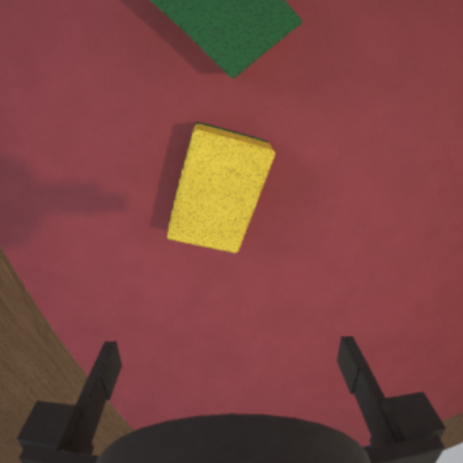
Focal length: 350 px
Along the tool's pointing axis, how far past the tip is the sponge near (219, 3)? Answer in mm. 107 millimeters.
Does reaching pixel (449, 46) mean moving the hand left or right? Right.
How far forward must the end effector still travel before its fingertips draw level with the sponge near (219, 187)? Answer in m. 0.142 meters.
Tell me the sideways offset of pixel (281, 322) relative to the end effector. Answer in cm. Right 6.0 centimeters.
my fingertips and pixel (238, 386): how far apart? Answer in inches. 13.5 inches.
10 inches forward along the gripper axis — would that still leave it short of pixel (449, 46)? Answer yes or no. No.
